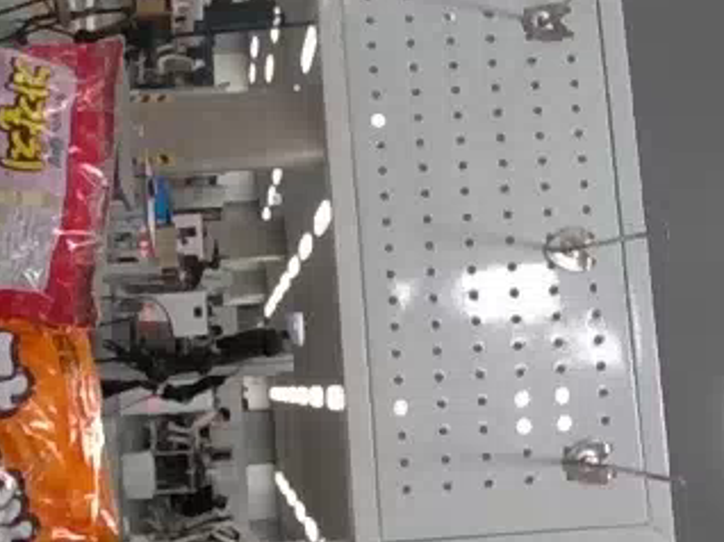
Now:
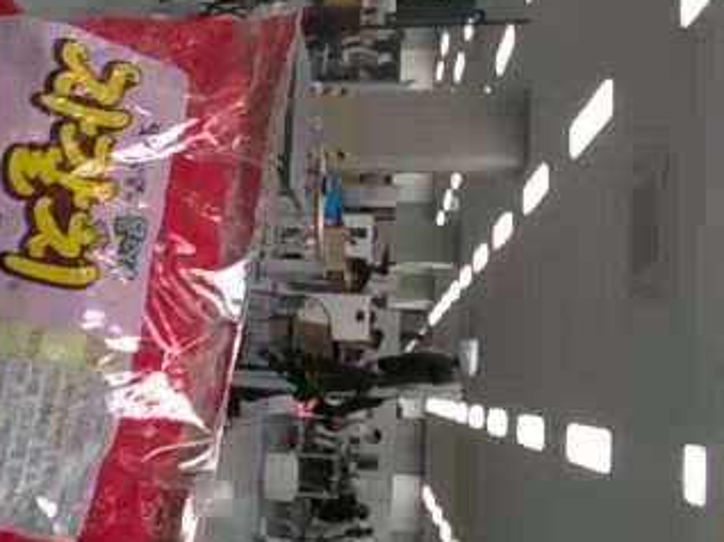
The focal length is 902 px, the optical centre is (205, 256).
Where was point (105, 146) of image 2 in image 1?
[41, 106]
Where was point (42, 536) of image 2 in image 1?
[27, 289]
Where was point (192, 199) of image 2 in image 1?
[82, 129]
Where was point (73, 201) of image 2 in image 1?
[30, 132]
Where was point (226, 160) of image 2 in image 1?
[96, 110]
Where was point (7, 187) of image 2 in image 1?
out of view
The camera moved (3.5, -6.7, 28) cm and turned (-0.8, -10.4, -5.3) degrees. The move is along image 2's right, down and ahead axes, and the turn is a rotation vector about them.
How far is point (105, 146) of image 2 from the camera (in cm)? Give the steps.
Same point in image 1: (41, 106)
Lens distortion: small
Corrected for the turn = (41, 106) rotated by (0.8, 10.4, 5.3) degrees = (221, 89)
Shift in x = 221 - 105 = 116 px
Pixels from centre = 221 - 205 = 16 px
Depth = (focal length · move right - pixels from centre · move ahead) / shift = (902 · 3.5 - 16 · 28) / 116 = (3157 - 448) / 116 = 2709 / 116 = 23.4 cm
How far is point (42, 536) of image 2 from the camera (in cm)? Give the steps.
Same point in image 1: (27, 289)
Lens distortion: small
Corrected for the turn = (27, 289) rotated by (0.8, 10.4, 5.3) degrees = (191, 267)
Shift in y = 267 - 536 = -269 px
Pixels from centre = 267 - 256 = 11 px
Depth = (focal length · move down - pixels from centre · move ahead) / shift = (902 · (-6.7) - 11 · 28) / (-269) = (-6043.4 - 308) / (-269) = -6351.4 / (-269) = 23.6 cm
